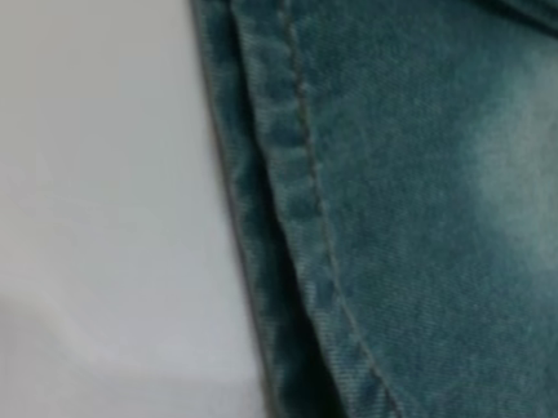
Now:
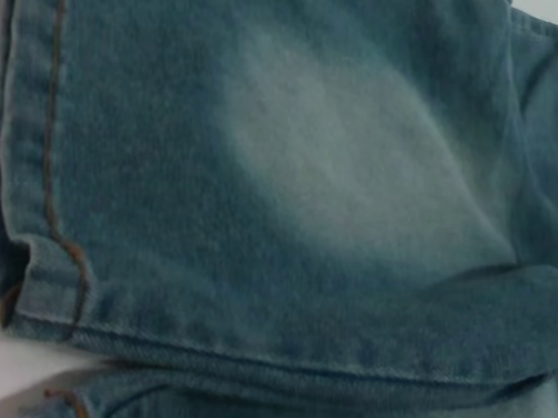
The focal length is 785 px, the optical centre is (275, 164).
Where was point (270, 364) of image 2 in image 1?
out of view
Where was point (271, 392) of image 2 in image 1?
out of view
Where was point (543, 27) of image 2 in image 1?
out of view
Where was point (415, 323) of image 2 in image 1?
out of view
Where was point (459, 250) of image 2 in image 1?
out of view
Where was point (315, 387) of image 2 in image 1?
out of view
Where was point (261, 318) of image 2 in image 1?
out of view
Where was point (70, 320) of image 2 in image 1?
out of view
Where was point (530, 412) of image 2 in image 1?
out of view
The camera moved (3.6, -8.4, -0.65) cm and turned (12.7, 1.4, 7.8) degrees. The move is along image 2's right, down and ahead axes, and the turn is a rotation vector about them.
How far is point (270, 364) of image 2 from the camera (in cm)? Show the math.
In image 1: out of view, so can't triangulate
Depth by eye ≈ 23.3 cm
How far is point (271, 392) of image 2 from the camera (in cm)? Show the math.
In image 1: out of view, so can't triangulate
Depth by eye ≈ 23.5 cm
